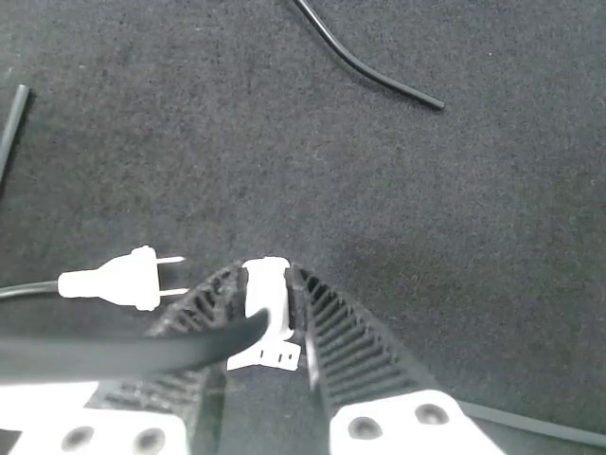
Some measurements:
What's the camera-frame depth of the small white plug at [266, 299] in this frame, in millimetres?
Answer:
121 mm
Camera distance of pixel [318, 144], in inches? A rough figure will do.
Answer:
7 in
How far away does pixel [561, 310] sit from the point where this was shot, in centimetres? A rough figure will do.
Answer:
18 cm
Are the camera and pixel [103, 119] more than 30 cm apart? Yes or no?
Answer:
No
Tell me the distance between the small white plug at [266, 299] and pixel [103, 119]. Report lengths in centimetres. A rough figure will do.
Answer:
12 cm
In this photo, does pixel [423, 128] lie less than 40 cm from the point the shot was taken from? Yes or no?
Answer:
Yes
